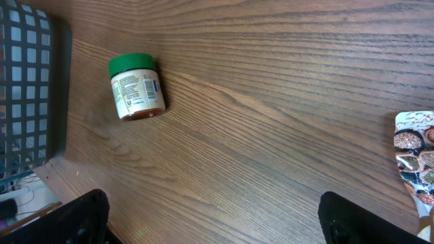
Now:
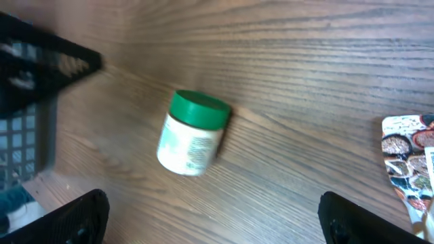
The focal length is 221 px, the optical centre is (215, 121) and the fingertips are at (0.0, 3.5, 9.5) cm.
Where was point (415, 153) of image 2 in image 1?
[427, 148]
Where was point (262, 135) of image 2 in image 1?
[272, 128]
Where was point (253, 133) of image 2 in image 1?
[263, 125]
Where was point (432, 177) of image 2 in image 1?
out of view
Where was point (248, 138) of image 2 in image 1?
[258, 129]
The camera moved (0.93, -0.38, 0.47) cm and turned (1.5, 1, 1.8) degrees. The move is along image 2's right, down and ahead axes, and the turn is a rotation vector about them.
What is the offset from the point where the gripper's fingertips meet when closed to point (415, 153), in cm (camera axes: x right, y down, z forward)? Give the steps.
Same point in image 1: (427, 148)
Lens distortion: small
Without the rotation = (427, 148) rotated by (-1.5, -1, -1.8) degrees = (421, 147)
Shift in x = 421 - 415 = 6 px, too small to triangulate
Estimated depth ≈ 16.7 cm
Right of the camera ≈ 15.4 cm
Down from the camera ≈ 2.5 cm
From the fingertips = (right, down, depth) - fingertips = (15.4, 2.5, 16.7) - (0.0, 3.5, 9.5) = (15.4, -1.0, 7.2) cm
Between the fingers? no
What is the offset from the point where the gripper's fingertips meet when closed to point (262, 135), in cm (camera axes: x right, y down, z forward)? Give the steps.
Same point in image 1: (272, 128)
Lens distortion: small
Without the rotation = (272, 128) rotated by (-1.5, -1, -1.8) degrees = (268, 132)
Shift in x = 268 - 262 = 6 px, too small to triangulate
Estimated depth ≈ 25.5 cm
Right of the camera = (x - centre x) * depth / focal length = (262 - 215) * 25.5 / 221 = 5.4 cm
Down from the camera = (y - centre y) * depth / focal length = (135 - 121) * 25.5 / 221 = 1.6 cm
From the fingertips = (right, down, depth) - fingertips = (5.4, 1.6, 25.5) - (0.0, 3.5, 9.5) = (5.4, -1.9, 16.0) cm
Between the fingers? no
